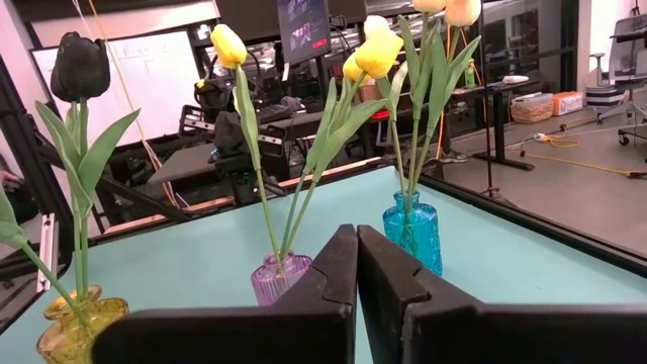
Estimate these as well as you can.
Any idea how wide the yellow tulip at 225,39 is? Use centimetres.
2.8 centimeters
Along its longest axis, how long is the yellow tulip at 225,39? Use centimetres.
4.5 centimeters
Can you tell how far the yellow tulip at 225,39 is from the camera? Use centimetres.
34.2 centimeters
